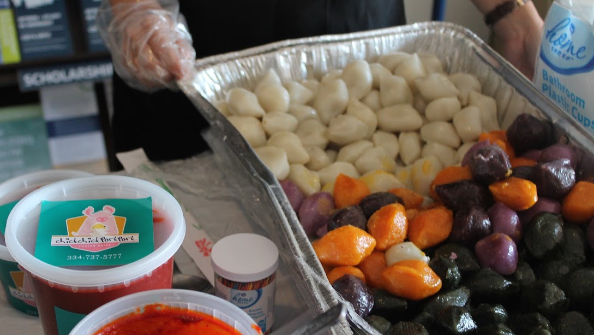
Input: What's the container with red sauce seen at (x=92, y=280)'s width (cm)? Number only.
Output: 12.8
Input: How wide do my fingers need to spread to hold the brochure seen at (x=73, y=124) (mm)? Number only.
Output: 98
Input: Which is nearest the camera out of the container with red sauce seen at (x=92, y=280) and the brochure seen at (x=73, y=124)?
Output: container with red sauce
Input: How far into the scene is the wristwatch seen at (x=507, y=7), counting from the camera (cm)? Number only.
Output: 105.8
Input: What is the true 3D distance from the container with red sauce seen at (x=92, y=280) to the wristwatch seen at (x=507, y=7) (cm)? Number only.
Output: 62.1
